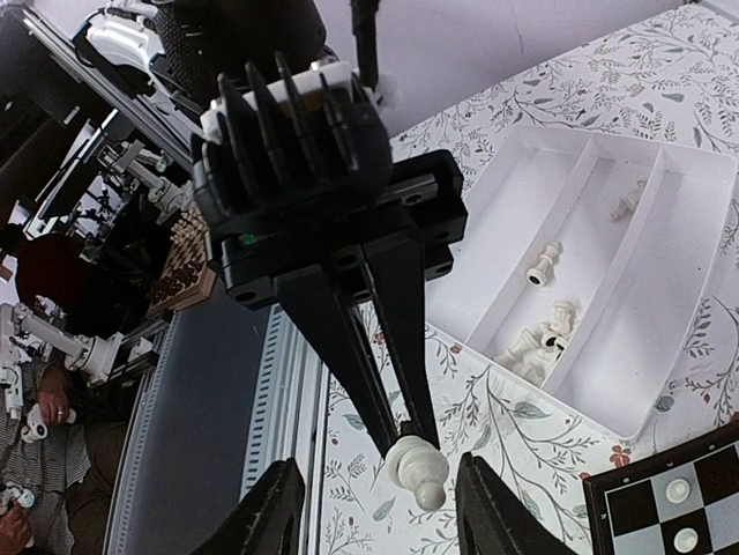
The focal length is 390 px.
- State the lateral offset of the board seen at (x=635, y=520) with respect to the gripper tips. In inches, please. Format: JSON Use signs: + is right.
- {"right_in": 6.6}
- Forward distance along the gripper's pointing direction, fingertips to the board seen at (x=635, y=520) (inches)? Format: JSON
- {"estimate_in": 1.2}
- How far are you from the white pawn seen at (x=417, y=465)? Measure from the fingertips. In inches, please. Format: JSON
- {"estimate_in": 0.9}
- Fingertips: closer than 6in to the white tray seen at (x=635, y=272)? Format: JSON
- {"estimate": false}
